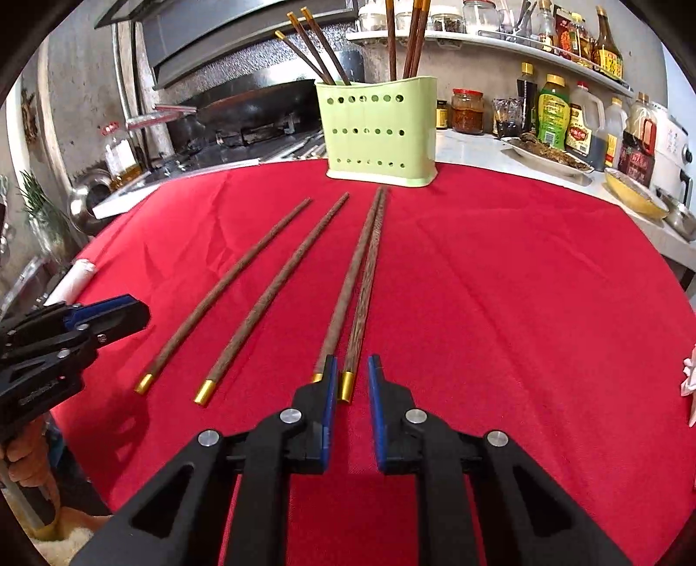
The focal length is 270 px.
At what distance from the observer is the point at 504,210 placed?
244mm

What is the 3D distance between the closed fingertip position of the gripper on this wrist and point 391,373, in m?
0.02

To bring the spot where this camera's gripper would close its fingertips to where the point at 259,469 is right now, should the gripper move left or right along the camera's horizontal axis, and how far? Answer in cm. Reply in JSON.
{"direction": "left", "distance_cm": 2.3}

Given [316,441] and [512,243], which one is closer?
[316,441]

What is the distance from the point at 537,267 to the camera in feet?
0.58

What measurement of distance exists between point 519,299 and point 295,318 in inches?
5.89

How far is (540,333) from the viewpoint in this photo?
13.5 centimetres

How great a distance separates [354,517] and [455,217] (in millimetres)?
247

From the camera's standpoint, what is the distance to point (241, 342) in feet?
0.50

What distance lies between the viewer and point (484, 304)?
157mm

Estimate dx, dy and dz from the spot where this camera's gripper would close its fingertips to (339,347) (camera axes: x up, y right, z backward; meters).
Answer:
(0.009, -0.008, -0.016)

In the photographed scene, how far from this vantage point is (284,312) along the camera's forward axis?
0.554 feet

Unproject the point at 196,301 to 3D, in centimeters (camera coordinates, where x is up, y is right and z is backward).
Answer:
(-0.3, -12.1, -18.6)

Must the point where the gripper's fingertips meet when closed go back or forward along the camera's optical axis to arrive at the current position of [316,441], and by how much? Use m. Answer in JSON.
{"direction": "back", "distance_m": 0.062}

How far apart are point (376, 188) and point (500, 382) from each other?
0.25 m

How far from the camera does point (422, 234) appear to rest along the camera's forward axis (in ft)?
0.71

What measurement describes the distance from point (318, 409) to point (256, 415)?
0.191 ft

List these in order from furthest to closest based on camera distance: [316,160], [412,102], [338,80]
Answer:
1. [316,160]
2. [338,80]
3. [412,102]

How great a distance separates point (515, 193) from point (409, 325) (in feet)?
0.86

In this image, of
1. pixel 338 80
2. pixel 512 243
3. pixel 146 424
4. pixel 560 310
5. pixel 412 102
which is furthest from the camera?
pixel 338 80

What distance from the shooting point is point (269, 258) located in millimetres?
213

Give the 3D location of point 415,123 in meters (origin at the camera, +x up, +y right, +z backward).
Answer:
(0.190, 0.070, -0.242)

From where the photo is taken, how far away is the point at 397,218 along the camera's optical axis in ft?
0.79

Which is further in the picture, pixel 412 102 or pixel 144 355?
pixel 412 102

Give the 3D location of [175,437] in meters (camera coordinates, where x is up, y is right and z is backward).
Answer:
(-0.077, -0.097, -0.110)

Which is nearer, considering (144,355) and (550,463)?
(550,463)

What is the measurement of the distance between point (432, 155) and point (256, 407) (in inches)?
12.79
